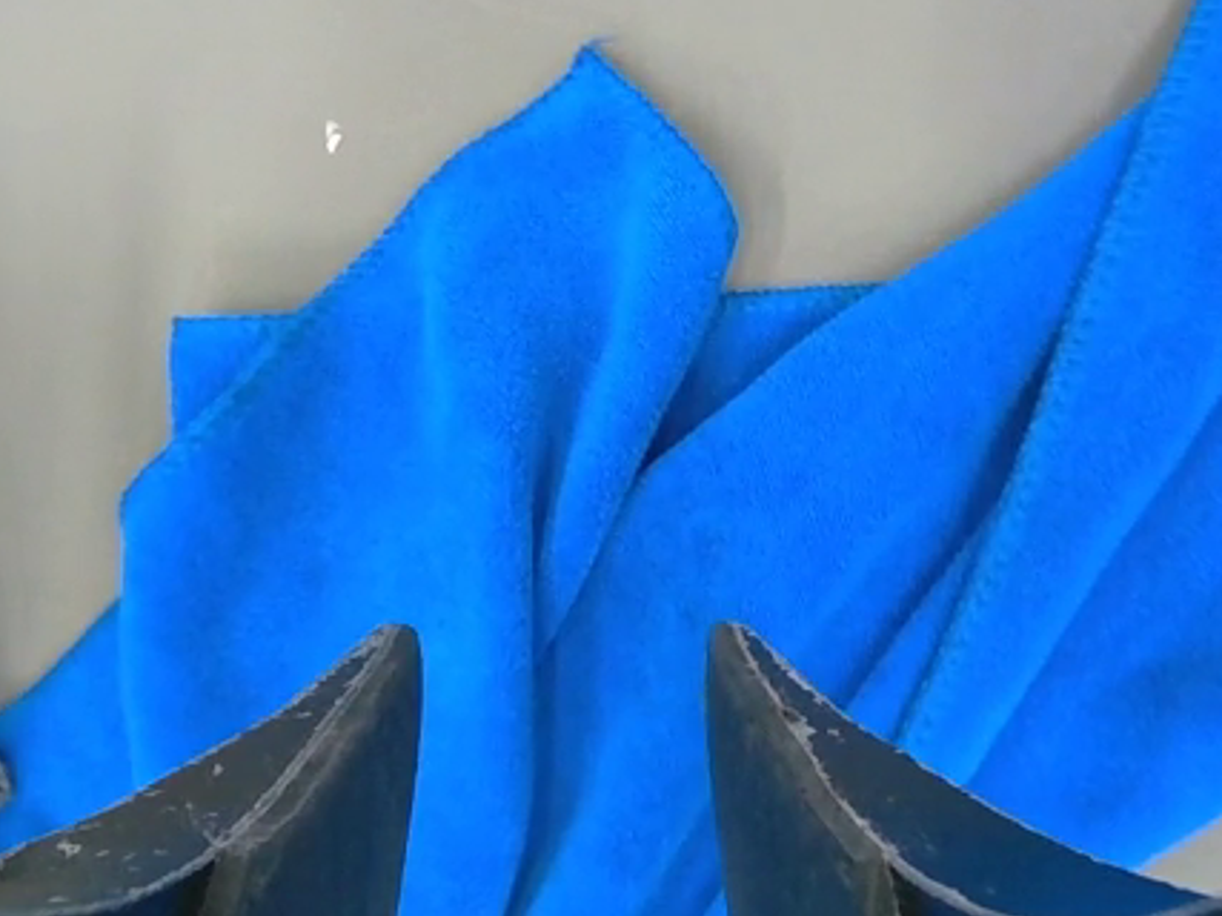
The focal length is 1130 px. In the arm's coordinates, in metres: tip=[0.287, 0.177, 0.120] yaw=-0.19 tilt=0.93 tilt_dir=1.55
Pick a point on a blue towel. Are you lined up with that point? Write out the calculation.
Blue towel: at (1100, 499)
Going straight down, the gripper lands at: (660, 605)
Gap right in the image: about 0.089 m
Gap up in the image: about 0.023 m
Image right, in the arm's axes = (cos(yaw), sin(yaw)) = (cos(-0.19), sin(-0.19)) = (0.982, -0.189)
Image up, in the arm's axes = (-sin(yaw), cos(yaw)) = (0.189, 0.982)
Move = gap right * image right + gap up * image up = 0.089 * (0.982, -0.189) + 0.023 * (0.189, 0.982) = (0.092, 0.006) m
Target = tip + move = (0.287, 0.177) + (0.092, 0.006) = (0.379, 0.183) m
Distance to move = sqrt(0.092^2 + 0.006^2) = 0.092 m
Lined up (within 0.02 m)? 0.092 >= 0.02, so no
